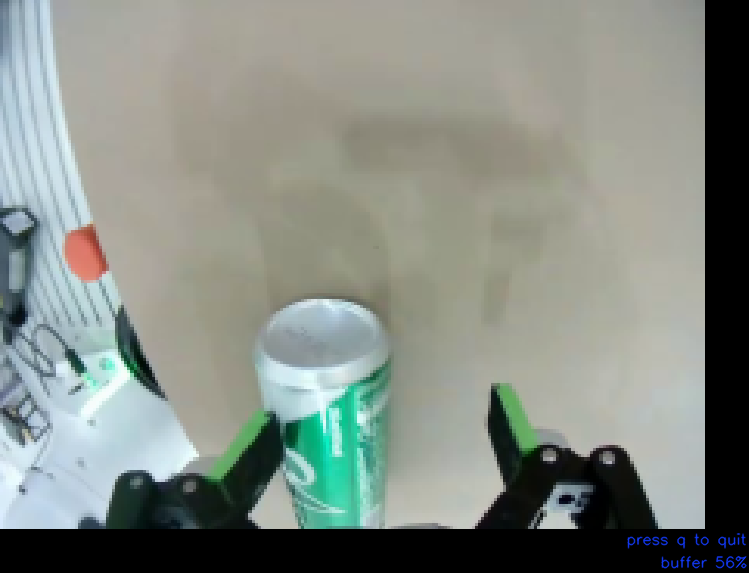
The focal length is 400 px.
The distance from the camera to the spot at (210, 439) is twenty-three centimetres.
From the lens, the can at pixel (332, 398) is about thirteen centimetres away.
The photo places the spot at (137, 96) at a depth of fourteen centimetres.
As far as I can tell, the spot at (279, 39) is thirteen centimetres from the camera.
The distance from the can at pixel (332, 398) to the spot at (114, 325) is thirty-four centimetres.
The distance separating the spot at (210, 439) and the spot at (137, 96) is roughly twenty centimetres.
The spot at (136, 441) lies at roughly thirty-three centimetres from the camera.
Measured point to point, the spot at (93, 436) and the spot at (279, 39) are thirty-seven centimetres apart.
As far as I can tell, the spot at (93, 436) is thirty centimetres from the camera.
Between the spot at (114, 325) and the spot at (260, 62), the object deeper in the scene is the spot at (114, 325).
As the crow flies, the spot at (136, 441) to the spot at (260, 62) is thirty-six centimetres.
